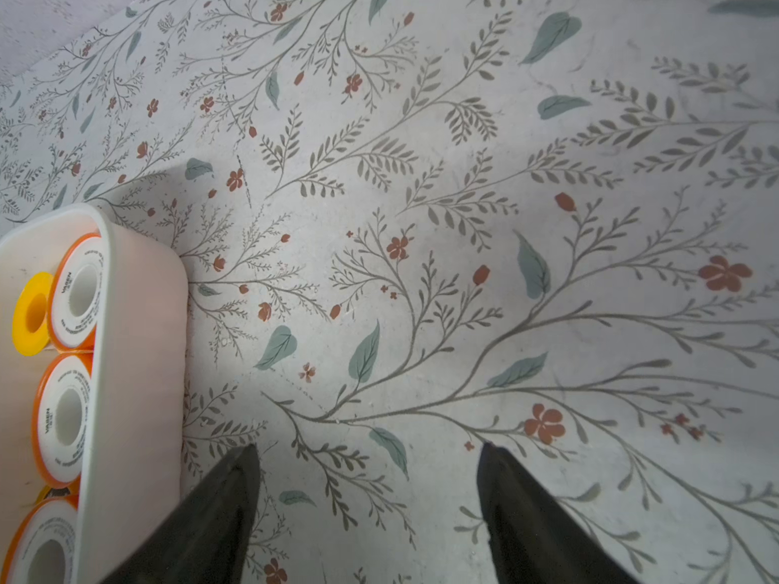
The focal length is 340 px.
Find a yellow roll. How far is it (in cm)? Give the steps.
Pixel: (31, 331)
Endpoints: (29, 356), (33, 276)
Apparent size = sqrt((33 - 29)^2 + (356 - 276)^2) = 80 px
Physical size ≈ 5.7 cm
Distance = focal length * physical size / apparent size = 340 * 5.7 / 80 = 24.2 cm
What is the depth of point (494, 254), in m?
0.173
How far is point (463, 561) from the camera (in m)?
0.154
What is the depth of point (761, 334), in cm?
12.9
